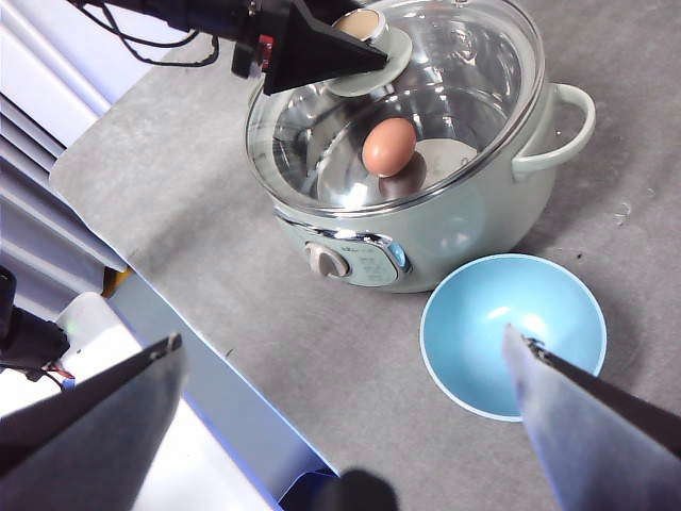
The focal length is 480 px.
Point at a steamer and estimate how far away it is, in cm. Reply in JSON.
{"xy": [447, 213], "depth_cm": 32.2}
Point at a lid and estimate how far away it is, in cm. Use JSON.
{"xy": [468, 75], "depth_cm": 40.1}
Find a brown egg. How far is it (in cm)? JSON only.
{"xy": [389, 146], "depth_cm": 41.2}
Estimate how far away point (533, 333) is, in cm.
36.7
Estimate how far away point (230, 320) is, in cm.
49.0
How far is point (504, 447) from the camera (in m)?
0.344
